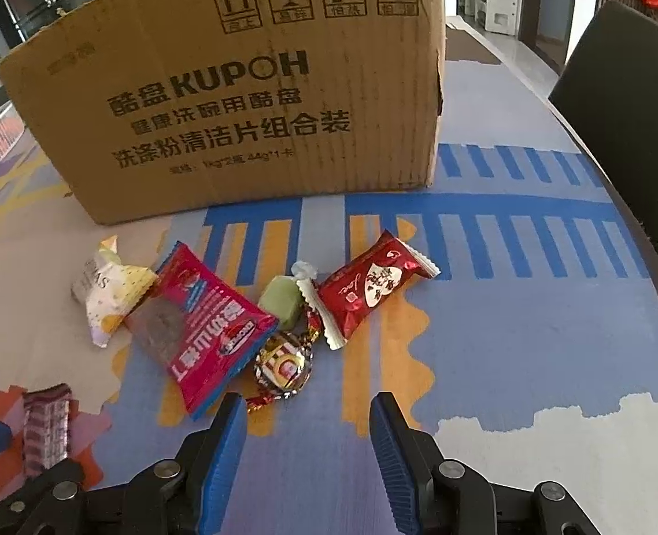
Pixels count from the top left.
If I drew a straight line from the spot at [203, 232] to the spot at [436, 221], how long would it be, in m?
0.14 m
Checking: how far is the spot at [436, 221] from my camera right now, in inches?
8 in
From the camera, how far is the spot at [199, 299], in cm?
16 cm
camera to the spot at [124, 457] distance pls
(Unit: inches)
5 in
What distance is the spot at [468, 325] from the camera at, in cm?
16 cm
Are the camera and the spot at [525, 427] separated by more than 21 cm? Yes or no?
no
